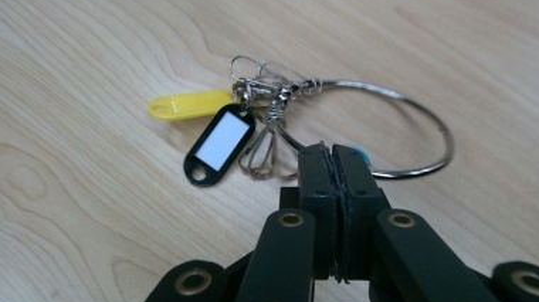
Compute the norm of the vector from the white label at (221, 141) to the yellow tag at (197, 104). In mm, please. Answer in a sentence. The Euclidean distance from the white label at (221, 141) to the yellow tag at (197, 104) measures 26 millimetres.
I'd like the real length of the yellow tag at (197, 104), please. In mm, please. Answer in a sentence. The longest visible dimension of the yellow tag at (197, 104) is 44 millimetres.
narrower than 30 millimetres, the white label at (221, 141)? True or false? true
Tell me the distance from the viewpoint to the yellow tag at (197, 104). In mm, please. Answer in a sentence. The yellow tag at (197, 104) lies at roughly 168 millimetres from the camera.
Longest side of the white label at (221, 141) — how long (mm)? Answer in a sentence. The estimated length of the white label at (221, 141) is 28 millimetres.
